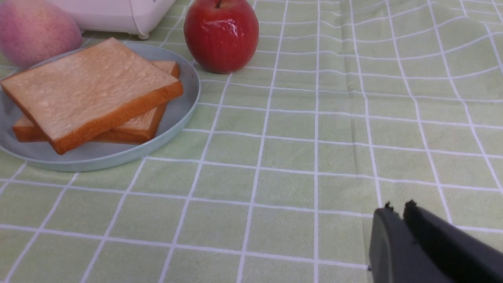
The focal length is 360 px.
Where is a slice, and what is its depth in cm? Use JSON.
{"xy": [83, 93], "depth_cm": 30.6}
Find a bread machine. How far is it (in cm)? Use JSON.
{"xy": [131, 17], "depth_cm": 40.7}
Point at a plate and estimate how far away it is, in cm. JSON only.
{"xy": [95, 156], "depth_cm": 29.9}
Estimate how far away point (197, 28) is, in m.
0.360
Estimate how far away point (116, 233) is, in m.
0.248
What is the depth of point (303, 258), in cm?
23.3
